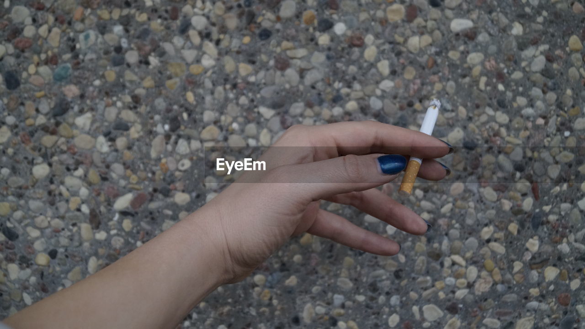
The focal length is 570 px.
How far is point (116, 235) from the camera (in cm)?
44.7
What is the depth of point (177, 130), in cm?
44.8
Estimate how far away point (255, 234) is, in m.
0.362
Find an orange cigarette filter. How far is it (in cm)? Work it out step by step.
Location: (409, 177)
Opposite edges: (403, 195), (415, 159)
Apparent size = √((415 − 403)² + (195 − 159)²) = 38 px
Actual size ≈ 2.5 cm
Distance from the camera = focal length × actual size ÷ apparent size = 570 × 2.5 ÷ 38 = 37.5 cm
